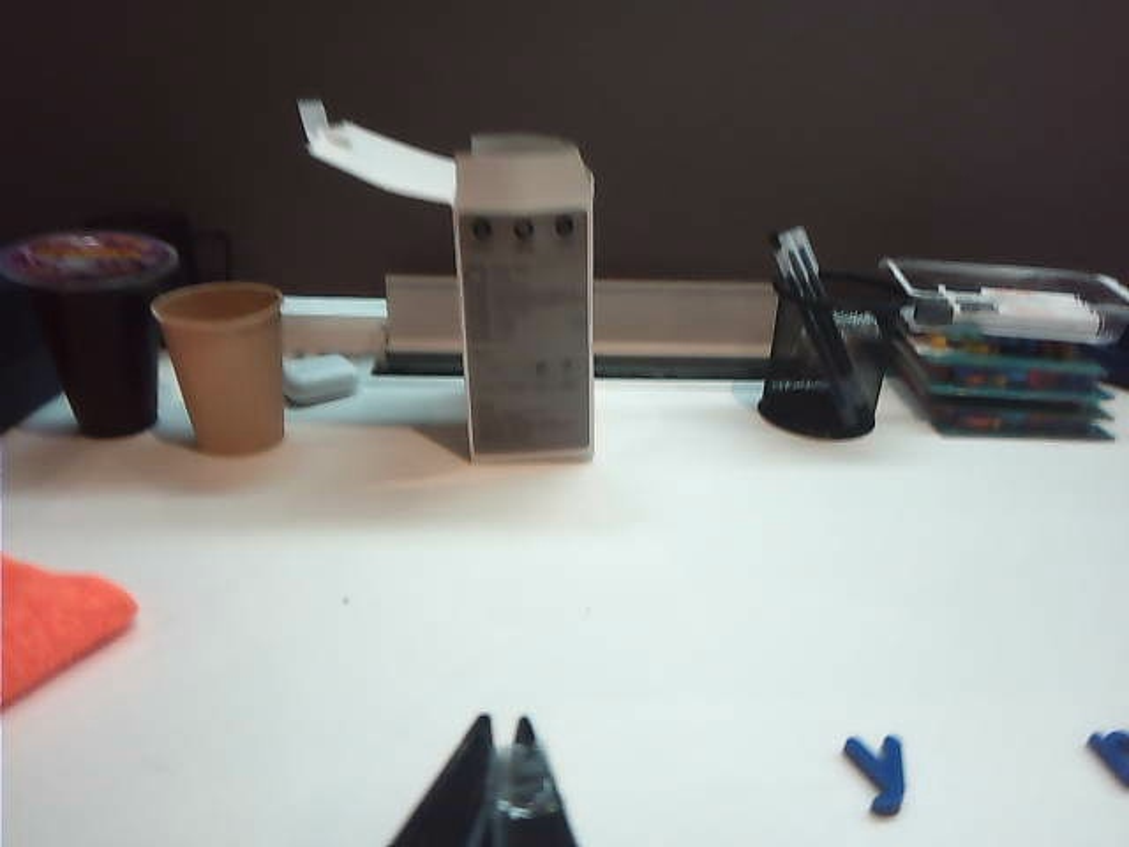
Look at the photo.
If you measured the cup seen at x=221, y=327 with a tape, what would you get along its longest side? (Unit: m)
0.112 m
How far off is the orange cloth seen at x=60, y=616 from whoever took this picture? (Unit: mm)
342 mm
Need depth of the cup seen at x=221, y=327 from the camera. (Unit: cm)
46.4 cm
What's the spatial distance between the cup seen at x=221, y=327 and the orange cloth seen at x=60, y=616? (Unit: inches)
7.3 in
